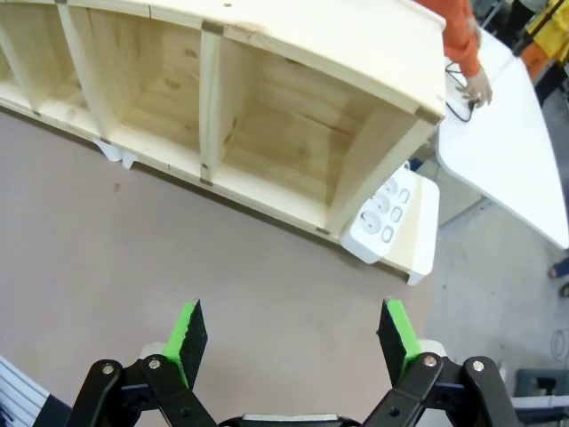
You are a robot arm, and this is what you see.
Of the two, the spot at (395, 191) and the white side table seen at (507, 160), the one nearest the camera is the spot at (395, 191).
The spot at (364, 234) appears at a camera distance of 45.9 centimeters.
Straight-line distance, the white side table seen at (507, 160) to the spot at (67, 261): 112.0 centimeters.
